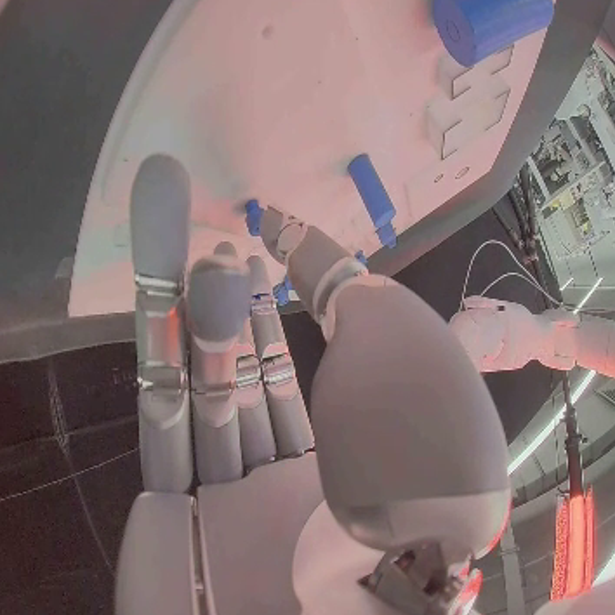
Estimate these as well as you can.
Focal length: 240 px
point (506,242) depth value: 60.8 centimeters
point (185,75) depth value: 6.5 centimeters
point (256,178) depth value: 13.3 centimeters
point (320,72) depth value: 9.0 centimeters
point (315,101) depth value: 10.4 centimeters
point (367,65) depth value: 9.3 centimeters
